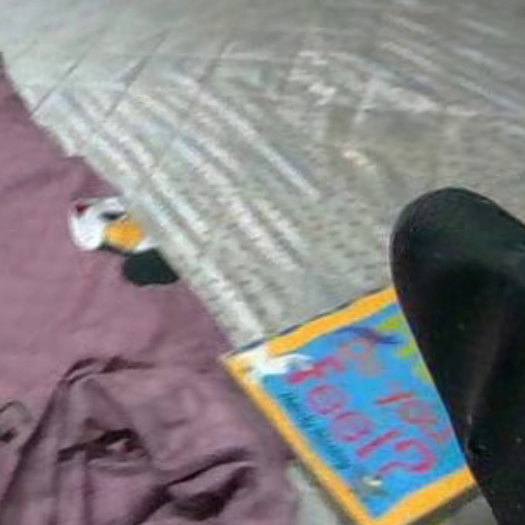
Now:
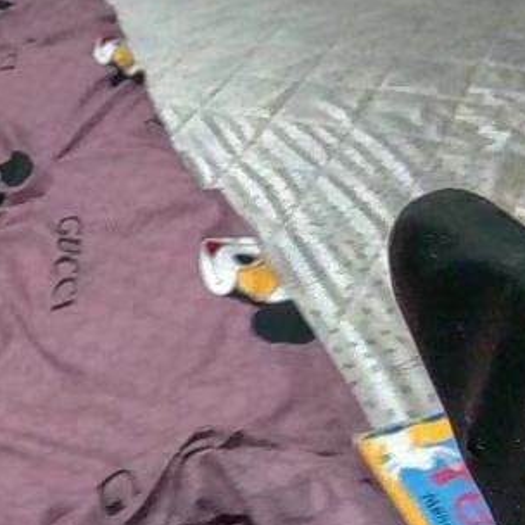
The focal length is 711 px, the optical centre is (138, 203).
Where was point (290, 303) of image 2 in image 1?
[155, 250]
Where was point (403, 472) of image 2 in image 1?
[262, 379]
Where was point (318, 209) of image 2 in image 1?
[175, 167]
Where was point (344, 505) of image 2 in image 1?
[212, 404]
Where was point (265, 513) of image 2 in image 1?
[145, 422]
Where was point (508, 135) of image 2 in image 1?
[334, 90]
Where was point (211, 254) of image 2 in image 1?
[79, 215]
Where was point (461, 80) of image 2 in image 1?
[293, 45]
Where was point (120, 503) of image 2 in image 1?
[12, 431]
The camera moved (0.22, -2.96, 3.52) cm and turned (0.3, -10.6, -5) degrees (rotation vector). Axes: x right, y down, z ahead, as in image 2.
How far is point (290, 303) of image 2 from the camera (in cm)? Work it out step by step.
Match in image 1: (155, 250)
Lens distortion: small
With the camera's turn undone = (155, 250) rotated by (-0.3, 10.6, 5) degrees = (284, 262)
Parallax in y = 262 - 303 = -41 px
Pixels from centre = 262 - 203 = 59 px
Depth = (focal length × move down - pixels from centre × move ahead) / parallax = (711 × (-2.96) - 59 × 3.52) / (-41) = (-2104.56 - 207.68) / (-41) = -2312.24 / (-41) = 56.4 cm
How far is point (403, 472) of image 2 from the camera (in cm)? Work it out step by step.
Match in image 1: (262, 379)
Lens distortion: small
With the camera's turn undone = (262, 379) rotated by (-0.3, 10.6, 5) degrees = (387, 408)
Parallax in y = 408 - 472 = -64 px
Pixels from centre = 408 - 203 = 205 px
Depth = (focal length × move down - pixels from centre × move ahead) / parallax = (711 × (-2.96) - 205 × 3.52) / (-64) = (-2104.56 - 721.6) / (-64) = -2826.16 / (-64) = 44.2 cm
